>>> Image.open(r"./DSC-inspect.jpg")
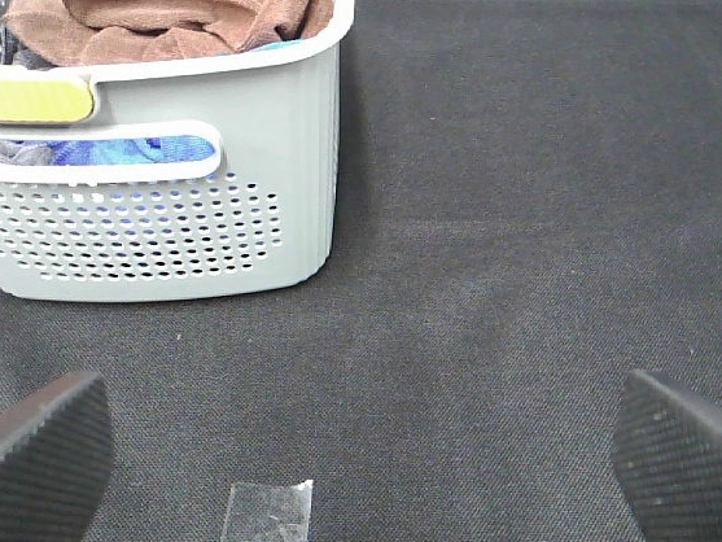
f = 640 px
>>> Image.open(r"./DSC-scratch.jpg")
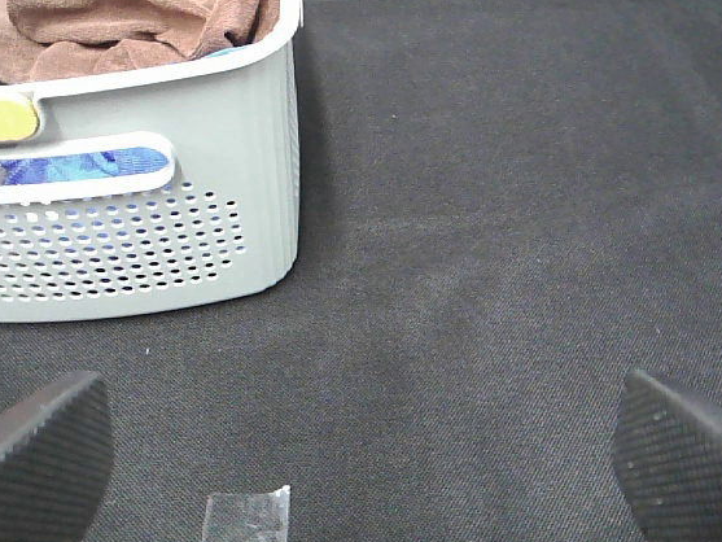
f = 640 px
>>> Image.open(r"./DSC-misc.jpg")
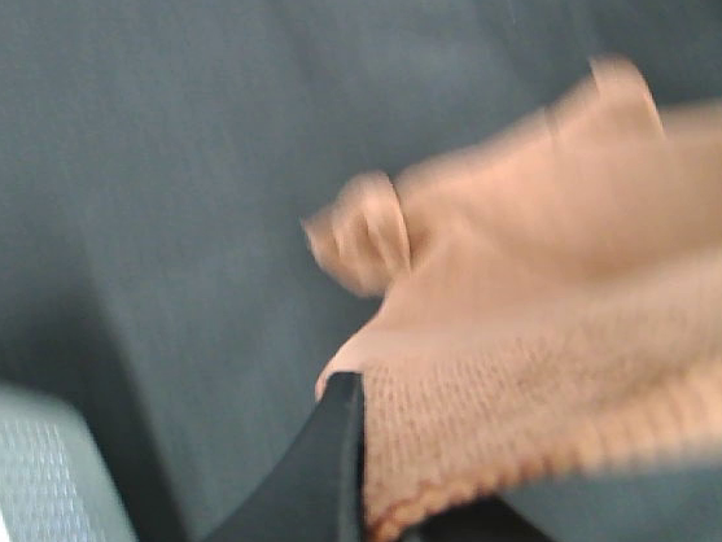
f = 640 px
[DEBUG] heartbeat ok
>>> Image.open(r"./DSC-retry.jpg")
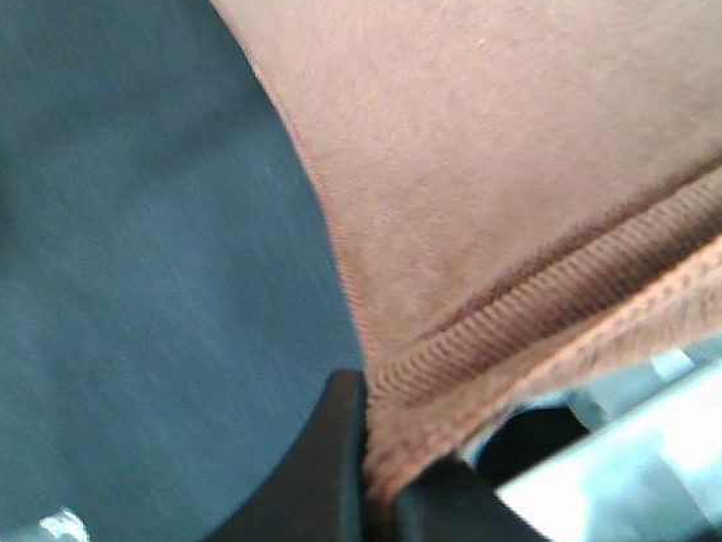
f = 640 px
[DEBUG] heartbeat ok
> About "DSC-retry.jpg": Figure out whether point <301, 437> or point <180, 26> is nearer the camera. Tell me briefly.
Looks like point <301, 437>.
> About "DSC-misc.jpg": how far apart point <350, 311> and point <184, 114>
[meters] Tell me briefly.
That's roughly 0.221 m.
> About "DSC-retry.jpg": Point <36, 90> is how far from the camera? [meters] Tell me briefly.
0.371 m, roughly.
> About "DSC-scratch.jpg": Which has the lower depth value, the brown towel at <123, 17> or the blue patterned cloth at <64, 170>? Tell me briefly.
The nearer one is the blue patterned cloth.
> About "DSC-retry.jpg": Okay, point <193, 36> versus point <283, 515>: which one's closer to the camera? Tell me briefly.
Should be point <283, 515>.
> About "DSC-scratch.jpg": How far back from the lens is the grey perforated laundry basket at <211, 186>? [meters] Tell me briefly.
0.349 m.
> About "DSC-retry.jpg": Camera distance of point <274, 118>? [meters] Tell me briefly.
That's 0.384 m.
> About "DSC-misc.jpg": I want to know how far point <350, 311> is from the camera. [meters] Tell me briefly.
Approximately 0.469 m.
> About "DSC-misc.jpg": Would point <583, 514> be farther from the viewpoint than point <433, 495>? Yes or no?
yes
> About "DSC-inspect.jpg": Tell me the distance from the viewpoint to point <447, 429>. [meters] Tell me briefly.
0.387 m, roughly.
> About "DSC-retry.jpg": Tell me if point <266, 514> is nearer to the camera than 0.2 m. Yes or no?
yes
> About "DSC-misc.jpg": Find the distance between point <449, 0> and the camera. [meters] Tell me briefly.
Maybe 0.531 m.
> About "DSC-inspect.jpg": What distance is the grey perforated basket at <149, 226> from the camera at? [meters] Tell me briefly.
0.368 m.
